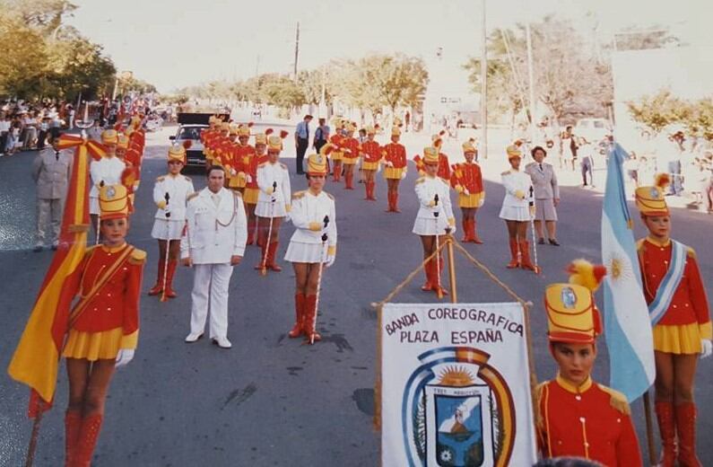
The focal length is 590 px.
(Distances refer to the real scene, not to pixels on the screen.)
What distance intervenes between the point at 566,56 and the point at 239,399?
36.8m

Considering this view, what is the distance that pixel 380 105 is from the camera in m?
49.7

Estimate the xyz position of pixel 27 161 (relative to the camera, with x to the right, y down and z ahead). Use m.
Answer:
(-12.82, -2.81, 23.08)

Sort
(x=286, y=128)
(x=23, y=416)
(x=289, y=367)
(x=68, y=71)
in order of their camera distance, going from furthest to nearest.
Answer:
(x=286, y=128) → (x=68, y=71) → (x=289, y=367) → (x=23, y=416)

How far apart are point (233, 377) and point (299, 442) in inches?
55.4

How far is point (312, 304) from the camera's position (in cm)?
675

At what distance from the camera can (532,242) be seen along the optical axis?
1234 cm

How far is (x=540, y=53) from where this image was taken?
37625mm

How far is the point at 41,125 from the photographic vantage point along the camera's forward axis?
89.2ft

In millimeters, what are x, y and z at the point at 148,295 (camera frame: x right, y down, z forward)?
(-2945, 869, 8383)

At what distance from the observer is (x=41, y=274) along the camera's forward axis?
9.25 meters

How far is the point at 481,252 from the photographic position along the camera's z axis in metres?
11.3

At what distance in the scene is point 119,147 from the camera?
10.3 m

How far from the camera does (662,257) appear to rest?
4.23 meters

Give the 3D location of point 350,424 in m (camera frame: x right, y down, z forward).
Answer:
(-0.05, 1.57, 4.88)

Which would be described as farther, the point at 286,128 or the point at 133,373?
the point at 286,128

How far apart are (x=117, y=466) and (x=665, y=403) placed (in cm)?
391

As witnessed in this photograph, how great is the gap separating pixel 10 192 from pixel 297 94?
65451 mm

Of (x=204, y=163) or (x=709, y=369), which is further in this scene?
(x=204, y=163)

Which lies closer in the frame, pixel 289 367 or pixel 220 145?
pixel 289 367

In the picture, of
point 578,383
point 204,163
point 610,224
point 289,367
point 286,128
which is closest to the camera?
point 578,383

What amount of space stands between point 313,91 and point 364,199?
60.5m

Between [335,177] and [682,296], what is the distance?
17.8 meters
